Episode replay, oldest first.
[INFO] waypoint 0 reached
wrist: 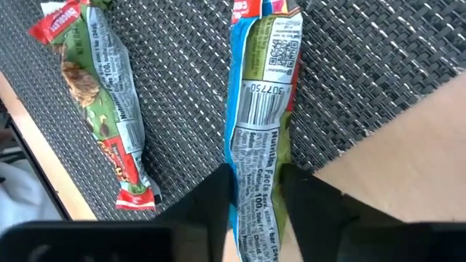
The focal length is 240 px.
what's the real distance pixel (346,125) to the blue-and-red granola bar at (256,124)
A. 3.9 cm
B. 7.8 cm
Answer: A. 3.9 cm
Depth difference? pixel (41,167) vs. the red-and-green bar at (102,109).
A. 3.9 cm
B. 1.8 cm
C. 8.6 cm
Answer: C. 8.6 cm
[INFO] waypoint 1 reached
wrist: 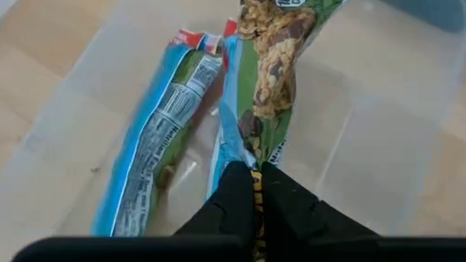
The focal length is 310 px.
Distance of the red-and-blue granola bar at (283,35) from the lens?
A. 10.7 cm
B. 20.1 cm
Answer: A. 10.7 cm
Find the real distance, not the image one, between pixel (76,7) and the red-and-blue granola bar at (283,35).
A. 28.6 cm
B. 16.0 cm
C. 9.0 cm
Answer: B. 16.0 cm
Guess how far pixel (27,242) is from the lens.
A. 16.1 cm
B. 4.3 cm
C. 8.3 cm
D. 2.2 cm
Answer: A. 16.1 cm
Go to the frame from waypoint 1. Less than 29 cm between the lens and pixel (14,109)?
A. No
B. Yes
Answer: B. Yes
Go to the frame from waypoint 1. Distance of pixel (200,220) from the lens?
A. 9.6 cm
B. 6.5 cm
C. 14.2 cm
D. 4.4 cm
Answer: B. 6.5 cm
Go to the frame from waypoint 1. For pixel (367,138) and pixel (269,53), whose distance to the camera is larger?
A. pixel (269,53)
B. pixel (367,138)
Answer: B. pixel (367,138)
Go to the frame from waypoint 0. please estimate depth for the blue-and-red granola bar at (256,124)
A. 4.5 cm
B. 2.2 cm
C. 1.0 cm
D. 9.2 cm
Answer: D. 9.2 cm
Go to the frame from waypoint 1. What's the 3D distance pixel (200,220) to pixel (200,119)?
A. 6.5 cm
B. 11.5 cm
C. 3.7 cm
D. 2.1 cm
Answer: B. 11.5 cm
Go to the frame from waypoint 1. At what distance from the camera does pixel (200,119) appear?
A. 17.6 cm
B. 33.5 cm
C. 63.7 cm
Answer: A. 17.6 cm
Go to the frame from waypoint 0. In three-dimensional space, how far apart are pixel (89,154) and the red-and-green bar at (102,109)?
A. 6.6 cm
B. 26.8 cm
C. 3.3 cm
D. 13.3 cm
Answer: A. 6.6 cm
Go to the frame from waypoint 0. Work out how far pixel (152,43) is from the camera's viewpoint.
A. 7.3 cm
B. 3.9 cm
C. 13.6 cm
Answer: C. 13.6 cm
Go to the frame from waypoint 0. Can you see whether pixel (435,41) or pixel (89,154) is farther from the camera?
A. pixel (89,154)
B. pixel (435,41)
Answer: A. pixel (89,154)
